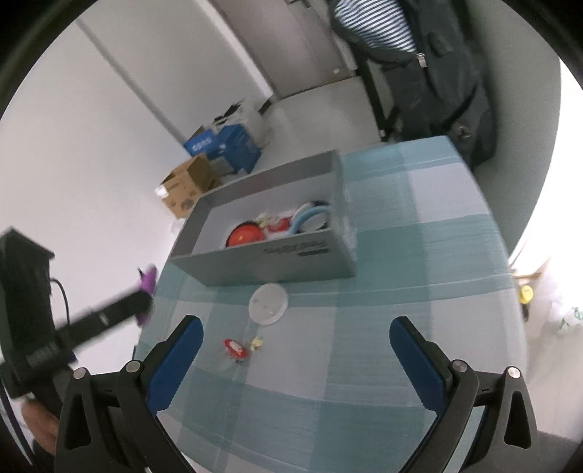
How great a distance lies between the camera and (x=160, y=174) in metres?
0.991

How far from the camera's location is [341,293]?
0.588 ft

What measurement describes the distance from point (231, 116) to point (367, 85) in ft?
2.845

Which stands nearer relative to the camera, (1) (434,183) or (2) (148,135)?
(1) (434,183)

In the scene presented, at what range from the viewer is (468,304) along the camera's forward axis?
0.123m

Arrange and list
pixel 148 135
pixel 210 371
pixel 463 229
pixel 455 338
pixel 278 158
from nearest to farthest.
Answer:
pixel 455 338
pixel 463 229
pixel 210 371
pixel 148 135
pixel 278 158

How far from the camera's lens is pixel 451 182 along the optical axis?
181mm

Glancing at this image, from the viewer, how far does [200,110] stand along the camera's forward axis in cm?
124.8

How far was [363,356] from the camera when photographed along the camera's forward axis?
0.143 meters

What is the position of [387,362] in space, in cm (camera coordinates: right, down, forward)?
(6.2, 7.6, 13.2)

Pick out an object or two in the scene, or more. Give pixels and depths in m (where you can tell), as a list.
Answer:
- box (262, 262): 0.182 m
- red charm (235, 348): 0.177 m
- yellowish charm (257, 342): 0.183 m
- badge (269, 304): 0.202 m
- bangle (148, 282)

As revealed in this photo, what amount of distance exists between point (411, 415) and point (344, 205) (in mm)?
165

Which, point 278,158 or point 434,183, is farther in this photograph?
point 278,158

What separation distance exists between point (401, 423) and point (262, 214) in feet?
0.841

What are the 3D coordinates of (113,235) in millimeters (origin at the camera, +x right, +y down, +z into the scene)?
(-849, -77, 771)

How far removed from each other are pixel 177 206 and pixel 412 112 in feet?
3.463

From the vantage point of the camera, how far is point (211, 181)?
97.4 centimetres

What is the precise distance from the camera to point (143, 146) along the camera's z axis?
2.879ft
